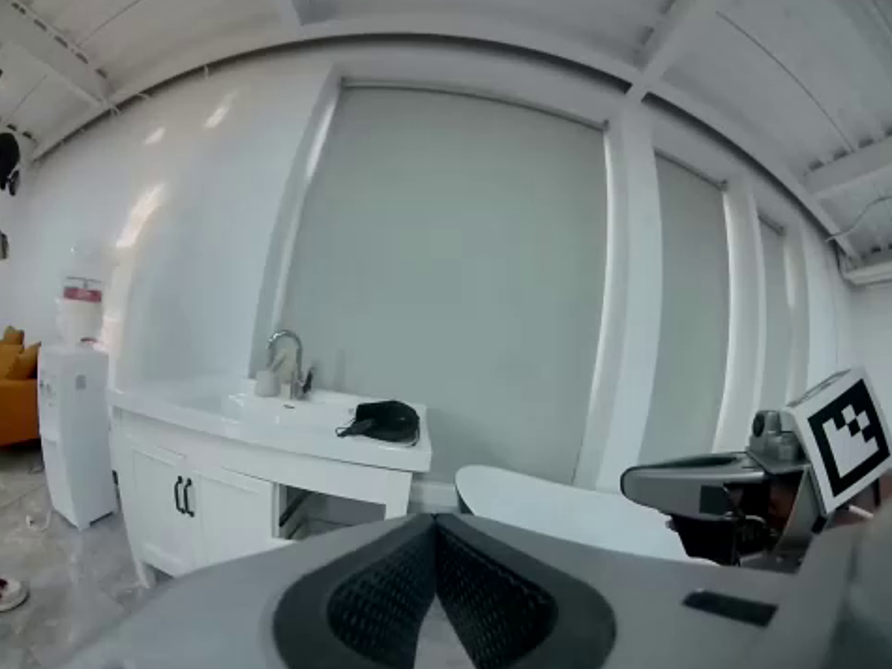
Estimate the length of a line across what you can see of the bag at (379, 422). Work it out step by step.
Physical size ≈ 19.0 cm
Edges: (353, 422), (418, 422)
Size in pixels = 418 − 353 = 65 px
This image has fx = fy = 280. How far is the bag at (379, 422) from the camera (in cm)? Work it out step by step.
Distance = focal length × physical size / size in pixels = 280 × 19.0 / 65 = 81.8 cm
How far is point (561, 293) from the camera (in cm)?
127.8
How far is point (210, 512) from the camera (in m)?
0.627
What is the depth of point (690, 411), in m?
1.313
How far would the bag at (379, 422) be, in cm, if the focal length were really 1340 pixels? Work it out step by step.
Distance = focal length × physical size / size in pixels = 1340 × 19.0 / 65 = 391.7 cm
